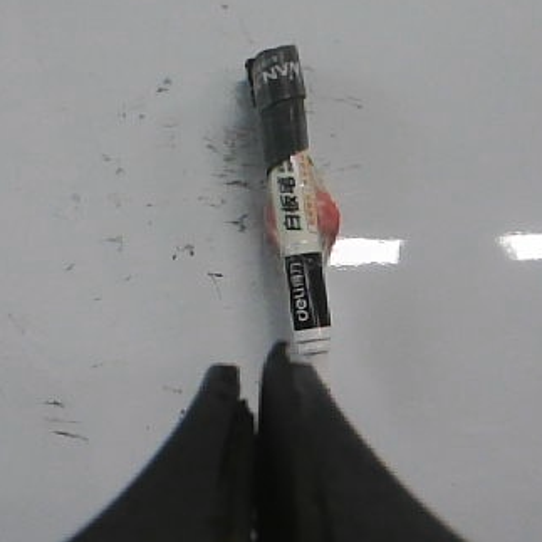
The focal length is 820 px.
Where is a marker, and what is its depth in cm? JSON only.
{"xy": [299, 202], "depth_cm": 30.8}
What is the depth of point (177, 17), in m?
0.341
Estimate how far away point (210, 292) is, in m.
0.331
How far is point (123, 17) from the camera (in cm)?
34.1
